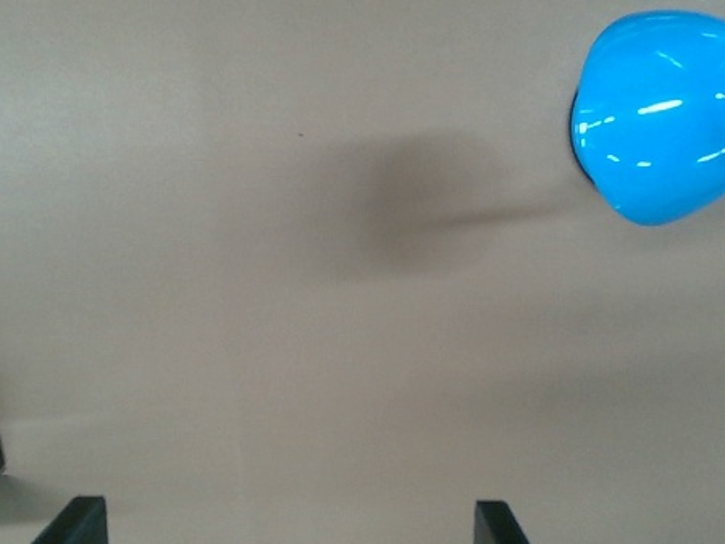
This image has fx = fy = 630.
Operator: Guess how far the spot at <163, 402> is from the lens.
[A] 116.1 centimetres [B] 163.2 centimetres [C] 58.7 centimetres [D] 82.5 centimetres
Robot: [C] 58.7 centimetres
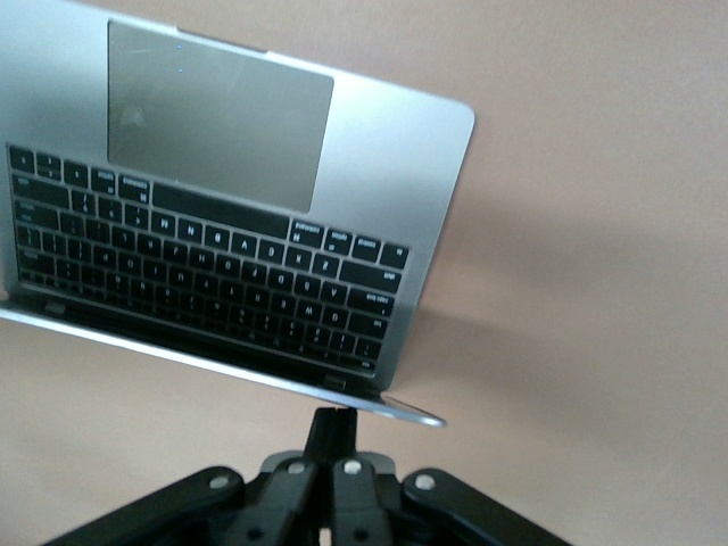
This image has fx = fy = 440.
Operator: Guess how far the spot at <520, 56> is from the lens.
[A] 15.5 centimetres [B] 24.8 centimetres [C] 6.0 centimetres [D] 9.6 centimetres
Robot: [B] 24.8 centimetres
